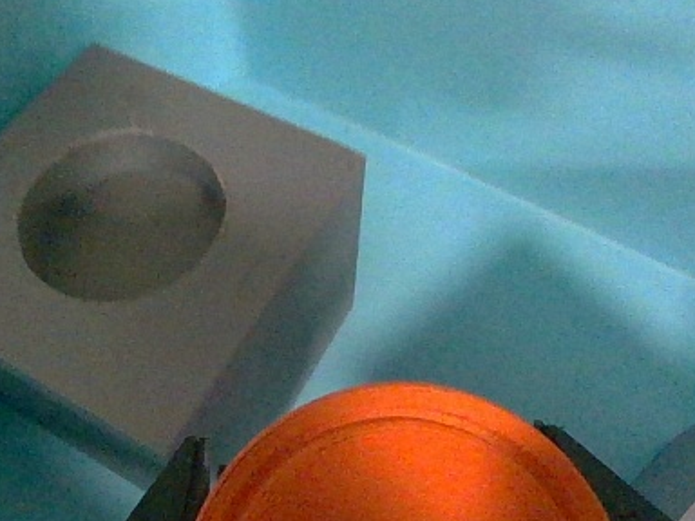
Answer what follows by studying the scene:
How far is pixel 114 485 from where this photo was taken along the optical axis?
0.669 feet

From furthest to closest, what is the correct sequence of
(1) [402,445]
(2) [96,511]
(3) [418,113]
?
(3) [418,113] → (2) [96,511] → (1) [402,445]

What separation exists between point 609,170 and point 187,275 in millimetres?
136

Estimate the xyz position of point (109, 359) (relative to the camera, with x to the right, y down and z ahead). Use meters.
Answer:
(-0.048, 0.020, 0.142)

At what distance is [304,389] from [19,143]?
110 millimetres

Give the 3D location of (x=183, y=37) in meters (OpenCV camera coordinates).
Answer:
(-0.054, -0.073, 0.234)

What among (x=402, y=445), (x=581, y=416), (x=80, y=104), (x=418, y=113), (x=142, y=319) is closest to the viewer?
(x=402, y=445)

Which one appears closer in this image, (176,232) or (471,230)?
(176,232)

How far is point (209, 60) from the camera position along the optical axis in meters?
0.253

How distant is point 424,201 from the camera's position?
0.256m

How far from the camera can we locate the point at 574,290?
24.2 centimetres

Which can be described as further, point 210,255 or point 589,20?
point 589,20

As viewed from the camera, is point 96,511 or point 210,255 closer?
point 210,255

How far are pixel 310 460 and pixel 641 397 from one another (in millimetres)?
177

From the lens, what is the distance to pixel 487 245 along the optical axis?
249 millimetres

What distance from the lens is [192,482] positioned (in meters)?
0.084

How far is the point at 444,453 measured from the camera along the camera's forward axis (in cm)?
7.9

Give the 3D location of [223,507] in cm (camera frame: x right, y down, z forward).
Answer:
(-1.3, 2.6, 7.4)

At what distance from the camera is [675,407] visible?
0.225m

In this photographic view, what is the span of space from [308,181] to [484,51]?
0.258 feet

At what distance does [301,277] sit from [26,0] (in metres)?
0.098

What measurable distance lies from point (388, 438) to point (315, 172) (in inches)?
3.82

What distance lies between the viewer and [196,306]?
0.484 feet
